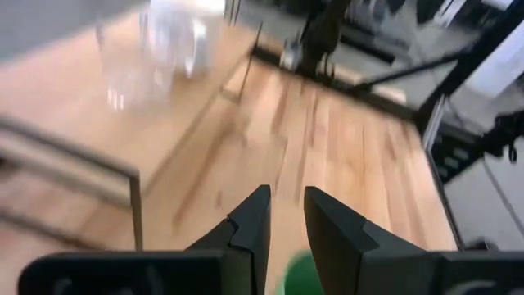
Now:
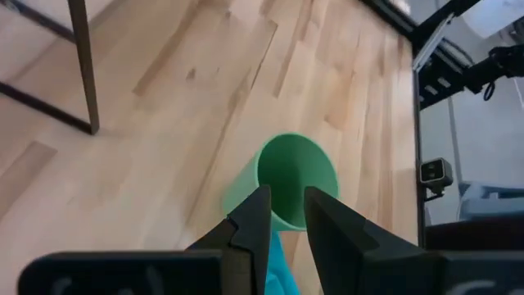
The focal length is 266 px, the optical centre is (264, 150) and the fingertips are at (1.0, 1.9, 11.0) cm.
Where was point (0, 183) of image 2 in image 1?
out of view
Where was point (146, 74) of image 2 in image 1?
[181, 206]
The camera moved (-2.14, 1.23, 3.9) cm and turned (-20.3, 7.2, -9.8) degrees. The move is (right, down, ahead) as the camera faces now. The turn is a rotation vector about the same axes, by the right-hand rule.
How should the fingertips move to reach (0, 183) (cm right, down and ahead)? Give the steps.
In image 1: out of view, so can't triangulate
Depth ≈ 21.5 cm
Right of the camera ≈ -21.6 cm
Down from the camera ≈ 2.8 cm
Offset = (right, down, depth) − fingertips = (-21.6, 2.8, 21.5) − (1.0, 1.9, 11.0) = (-22.6, 0.9, 10.5) cm
Would closing now pinch that exact spot? no
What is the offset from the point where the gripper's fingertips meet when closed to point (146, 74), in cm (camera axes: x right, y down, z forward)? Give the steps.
In image 1: (181, 206)
Lens distortion: small
Without the rotation = (181, 206) rotated by (20.3, -7.2, 9.8) degrees = (142, 93)
Parallax in y = 93 − 74 = 19 px
Pixels from centre = 93 − 150 = -57 px
Depth = (focal length × move down − pixels from centre × move ahead) ÷ parallax = (266 × 1.23 − (-57) × 3.9) ÷ 19 = (327.18 − (-222.3)) ÷ 19 = 549.48 ÷ 19 = 28.9 cm
Right of the camera = (x − centre x) × depth ÷ focal length = (146 − 264) × 28.9 ÷ 266 = -12.8 cm
Down from the camera = (y − centre y) × depth ÷ focal length = (74 − 150) × 28.9 ÷ 266 = -8.3 cm
Offset = (right, down, depth) − fingertips = (-12.8, -8.3, 28.9) − (1.0, 1.9, 11.0) = (-13.8, -10.2, 17.9) cm
Would closing now pinch that exact spot? no
